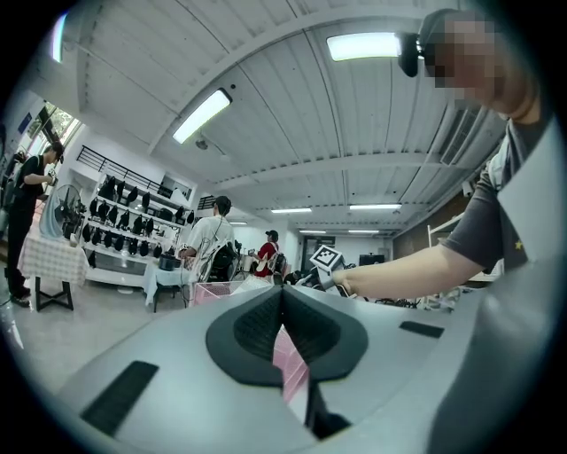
> Point (240, 176): less than 5.9 meters from camera?
yes
> Tell me the distance between the camera and point (221, 146). In m, please. No need to be exact. Digits only.
2.1
> What's the distance to point (307, 215) from the camera position? In m, please. No need to be exact. Digits only.
4.7
> Tell me if point (367, 158) is farther away than point (359, 232).
no
> depth from camera for point (380, 191)
In m, please. No need to be exact. Digits only.
2.7
> Give me the range from the camera to point (163, 219). In m, please. No need to be exact. Digits only.
2.1
